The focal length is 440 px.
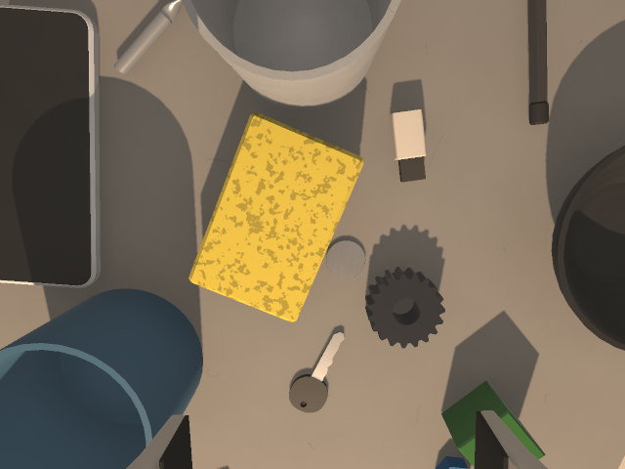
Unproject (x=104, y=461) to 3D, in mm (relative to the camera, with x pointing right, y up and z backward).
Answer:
(-112, -123, -240)

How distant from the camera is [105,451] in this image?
0.248m

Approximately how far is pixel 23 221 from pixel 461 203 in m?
0.248

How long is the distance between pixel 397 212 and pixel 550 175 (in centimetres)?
8.8

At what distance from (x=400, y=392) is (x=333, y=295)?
0.075 m

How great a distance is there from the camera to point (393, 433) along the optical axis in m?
0.275

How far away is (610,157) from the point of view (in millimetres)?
204

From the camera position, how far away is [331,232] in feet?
0.737

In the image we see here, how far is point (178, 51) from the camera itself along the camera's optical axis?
24.2cm

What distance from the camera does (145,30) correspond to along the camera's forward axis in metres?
0.234

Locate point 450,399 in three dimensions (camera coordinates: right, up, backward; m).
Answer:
(0.086, -0.102, -0.270)

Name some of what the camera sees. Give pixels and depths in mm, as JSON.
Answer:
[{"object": "key", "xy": [314, 382], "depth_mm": 267}, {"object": "sponge", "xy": [274, 217], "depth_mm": 224}, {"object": "cube", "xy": [465, 421], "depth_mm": 250}, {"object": "gear", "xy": [410, 320], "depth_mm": 249}, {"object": "plug", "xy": [408, 144], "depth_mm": 235}, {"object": "coin", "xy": [346, 259], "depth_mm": 256}]

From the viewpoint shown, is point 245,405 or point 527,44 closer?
point 527,44

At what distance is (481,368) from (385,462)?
0.281ft

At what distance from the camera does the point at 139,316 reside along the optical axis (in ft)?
0.763

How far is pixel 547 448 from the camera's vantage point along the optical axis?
274 millimetres
